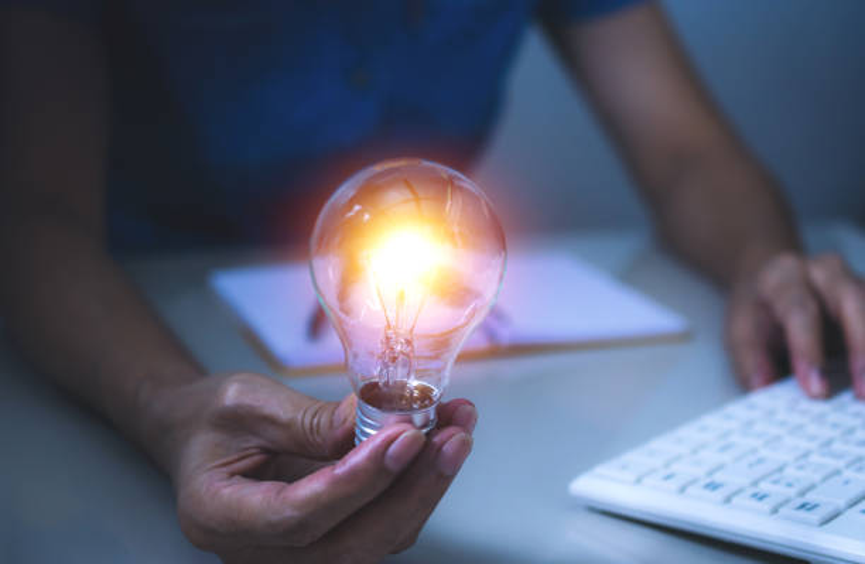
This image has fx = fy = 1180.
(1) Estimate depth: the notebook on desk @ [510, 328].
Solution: 576 mm
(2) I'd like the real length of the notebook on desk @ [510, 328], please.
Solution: 226 mm
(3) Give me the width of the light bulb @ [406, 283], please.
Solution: 64 mm
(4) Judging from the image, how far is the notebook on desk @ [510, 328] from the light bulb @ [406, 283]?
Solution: 174 mm
